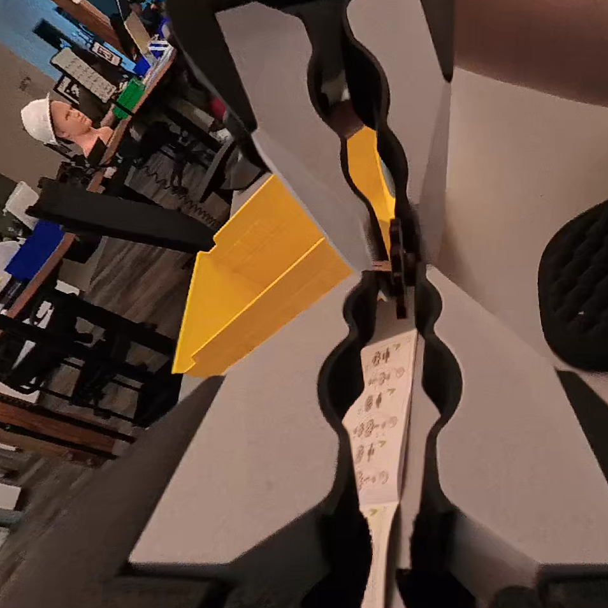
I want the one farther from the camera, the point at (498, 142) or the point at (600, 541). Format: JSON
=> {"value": "point at (498, 142)"}
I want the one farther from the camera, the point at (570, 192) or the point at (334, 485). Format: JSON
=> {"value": "point at (570, 192)"}
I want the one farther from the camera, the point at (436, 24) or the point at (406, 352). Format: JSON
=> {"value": "point at (406, 352)"}
